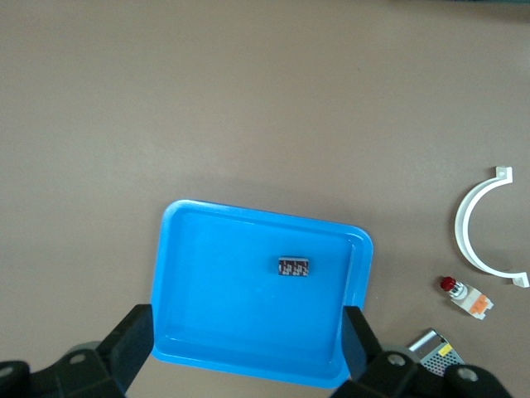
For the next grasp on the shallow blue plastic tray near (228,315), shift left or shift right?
left

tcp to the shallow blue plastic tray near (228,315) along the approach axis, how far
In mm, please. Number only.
359

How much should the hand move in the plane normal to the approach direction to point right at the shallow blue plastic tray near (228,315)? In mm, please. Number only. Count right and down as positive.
-55, 159

